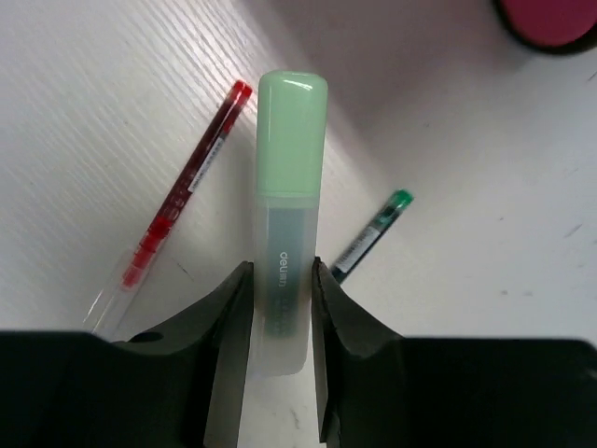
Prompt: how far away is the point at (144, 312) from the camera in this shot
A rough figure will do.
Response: 0.19 m

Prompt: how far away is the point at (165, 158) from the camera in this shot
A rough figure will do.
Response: 0.18 m

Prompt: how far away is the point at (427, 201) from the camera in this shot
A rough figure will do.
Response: 0.22 m

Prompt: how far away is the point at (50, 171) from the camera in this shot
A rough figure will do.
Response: 0.16 m

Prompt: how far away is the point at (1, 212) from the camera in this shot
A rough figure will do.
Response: 0.16 m

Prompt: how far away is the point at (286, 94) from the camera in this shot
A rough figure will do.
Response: 0.12 m

